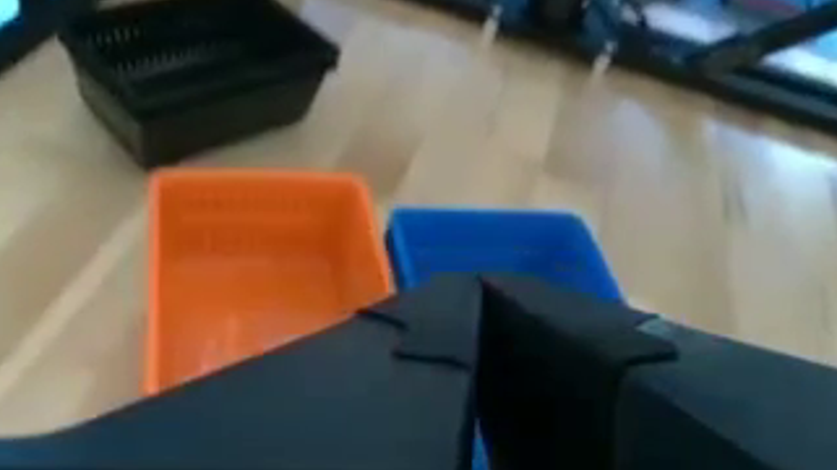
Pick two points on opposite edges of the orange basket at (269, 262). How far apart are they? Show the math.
True size ≈ 13.4 cm
Edge pixels: (149, 282), (392, 282)
Size in the image = 392 - 149 = 243 px
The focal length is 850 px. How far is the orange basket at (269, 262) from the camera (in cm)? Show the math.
Distance from the camera = focal length * true size / size in the image = 850 * 13.4 / 243 = 46.9 cm
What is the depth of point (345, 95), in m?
0.668
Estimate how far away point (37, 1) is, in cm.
64.8
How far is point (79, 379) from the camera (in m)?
0.415
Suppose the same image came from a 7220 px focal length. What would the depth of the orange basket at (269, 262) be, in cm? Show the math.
Distance from the camera = focal length * true size / size in the image = 7220 * 13.4 / 243 = 398.1 cm
